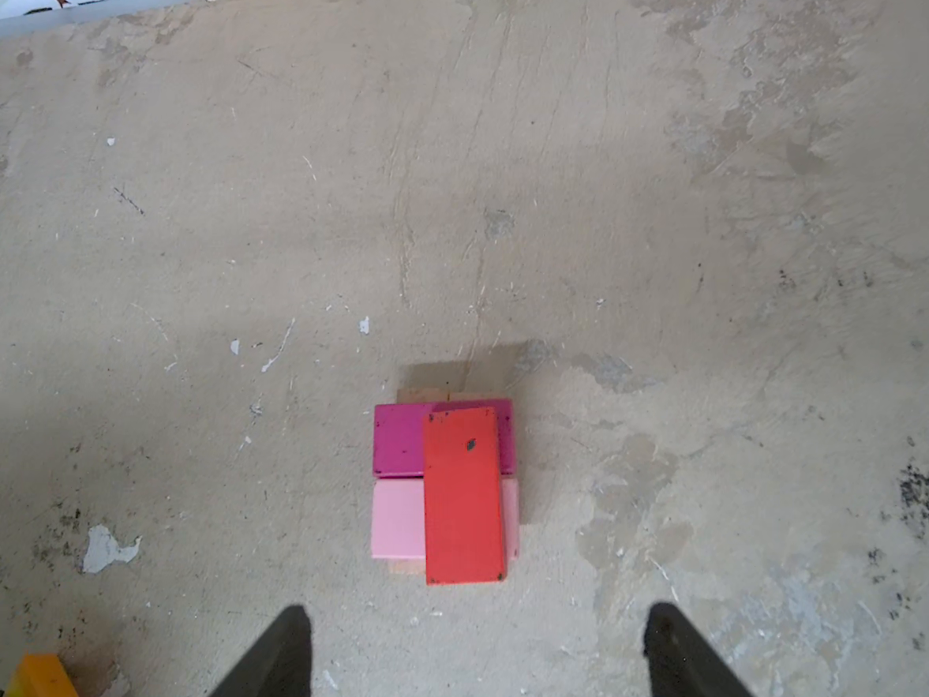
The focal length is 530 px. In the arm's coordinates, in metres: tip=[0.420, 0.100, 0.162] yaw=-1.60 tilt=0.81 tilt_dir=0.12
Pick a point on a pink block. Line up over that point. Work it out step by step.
Pink block: at (396, 530)
Spot straight below the gripper: (523, 572)
Error right in the image ~ -0.049 m
Error up in the image ~ 0.017 m
Image right, in the arm's axes = (cos(yaw), sin(yaw)) = (cos(-1.60), sin(-1.60)) = (-0.029, -1.000)
Image up, in the arm's axes = (-sin(yaw), cos(yaw)) = (1.000, -0.029)
Move = error right * image right + error up * image up = -0.049 * (-0.029, -1.000) + 0.017 * (1.000, -0.029) = (0.018, 0.049) m
Goal = tip + move = (0.420, 0.100) + (0.018, 0.049) = (0.438, 0.149) m
Distance to move = sqrt(0.018**2 + 0.049**2) = 0.052 m
Lined up before moving (within 0.02 m)? 0.052 >= 0.02, so no
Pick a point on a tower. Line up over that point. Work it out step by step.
Tower: at (462, 494)
Spot straight below the gripper: (523, 572)
Error right in the image ~ -0.019 m
Error up in the image ~ 0.028 m
Image right, in the arm's axes = (cos(yaw), sin(yaw)) = (cos(-1.60), sin(-1.60)) = (-0.029, -1.000)
Image up, in the arm's axes = (-sin(yaw), cos(yaw)) = (1.000, -0.029)
Move = error right * image right + error up * image up = -0.019 * (-0.029, -1.000) + 0.028 * (1.000, -0.029) = (0.029, 0.018) m
Goal = tip + move = (0.420, 0.100) + (0.029, 0.018) = (0.449, 0.118) m
Distance to move = sqrt(0.029**2 + 0.018**2) = 0.034 m
Lined up before moving (within 0.02 m)? 0.034 >= 0.02, so no
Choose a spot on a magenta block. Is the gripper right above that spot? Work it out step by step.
Magenta block: at (398, 440)
Spot straight below the gripper: (523, 572)
Error right in the image ~ -0.048 m
Error up in the image ~ 0.051 m
Image right, in the arm's axes = (cos(yaw), sin(yaw)) = (cos(-1.60), sin(-1.60)) = (-0.029, -1.000)
Image up, in the arm's axes = (-sin(yaw), cos(yaw)) = (1.000, -0.029)
Move = error right * image right + error up * image up = -0.048 * (-0.029, -1.000) + 0.051 * (1.000, -0.029) = (0.052, 0.047) m
Goal = tip + move = (0.420, 0.100) + (0.052, 0.047) = (0.472, 0.147) m
Distance to move = sqrt(0.052**2 + 0.047**2) = 0.070 m
Lined up (within 0.02 m)? 0.070 >= 0.02, so no
